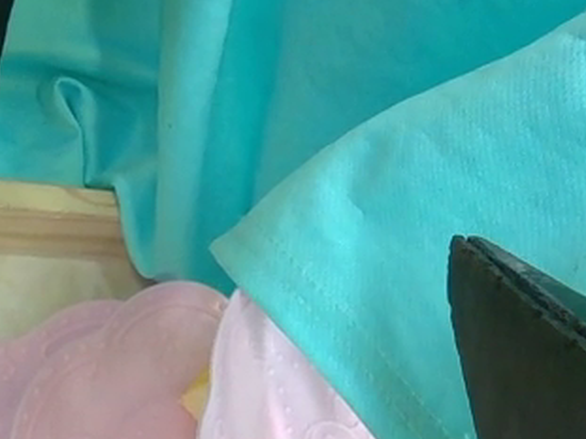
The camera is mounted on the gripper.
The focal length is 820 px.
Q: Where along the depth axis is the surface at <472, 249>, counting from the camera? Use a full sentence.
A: In this image, the depth of the surface at <472, 249> is roughly 14.2 centimeters.
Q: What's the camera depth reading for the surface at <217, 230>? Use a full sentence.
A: Looking through the camera, the surface at <217, 230> is about 42.0 centimeters away.
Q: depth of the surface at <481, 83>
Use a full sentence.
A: The surface at <481, 83> is at a depth of 20.5 centimeters.
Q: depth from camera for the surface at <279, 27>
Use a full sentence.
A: Looking through the camera, the surface at <279, 27> is about 35.5 centimeters away.
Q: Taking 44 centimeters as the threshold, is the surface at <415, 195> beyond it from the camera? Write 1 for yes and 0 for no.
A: 0
